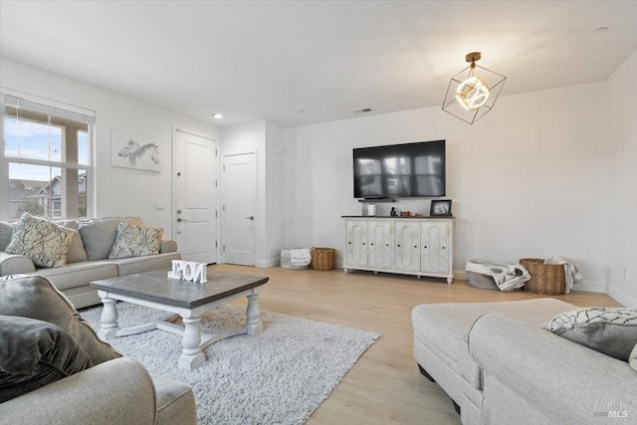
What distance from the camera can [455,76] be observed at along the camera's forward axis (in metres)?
3.57

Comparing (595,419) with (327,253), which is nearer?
(595,419)

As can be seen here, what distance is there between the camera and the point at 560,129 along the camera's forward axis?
3.95 meters

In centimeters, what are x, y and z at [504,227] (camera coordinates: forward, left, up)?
(425, -256, -21)

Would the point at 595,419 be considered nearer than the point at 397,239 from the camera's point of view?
Yes

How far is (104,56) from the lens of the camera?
310 centimetres

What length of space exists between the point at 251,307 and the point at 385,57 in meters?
2.70

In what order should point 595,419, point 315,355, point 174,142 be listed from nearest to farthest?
1. point 595,419
2. point 315,355
3. point 174,142

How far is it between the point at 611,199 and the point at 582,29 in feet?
7.06

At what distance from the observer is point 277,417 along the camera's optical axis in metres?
1.46

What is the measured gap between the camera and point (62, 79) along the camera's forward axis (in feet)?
11.8

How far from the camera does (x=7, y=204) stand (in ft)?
10.6

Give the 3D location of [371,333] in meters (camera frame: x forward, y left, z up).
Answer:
(2.41, -0.42, -0.95)

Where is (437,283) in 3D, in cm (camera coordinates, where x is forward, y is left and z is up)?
(421, -163, -97)

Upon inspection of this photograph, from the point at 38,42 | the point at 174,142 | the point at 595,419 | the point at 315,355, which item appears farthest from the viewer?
the point at 174,142

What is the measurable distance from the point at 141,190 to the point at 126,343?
9.18ft

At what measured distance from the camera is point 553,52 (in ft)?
9.87

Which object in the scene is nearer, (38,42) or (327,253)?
(38,42)

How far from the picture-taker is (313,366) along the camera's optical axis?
6.26 feet

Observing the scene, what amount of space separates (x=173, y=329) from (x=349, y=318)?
1461 mm

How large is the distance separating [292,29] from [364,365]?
8.82 feet

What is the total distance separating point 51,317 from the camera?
2.56 feet

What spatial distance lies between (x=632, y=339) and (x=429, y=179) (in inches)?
149
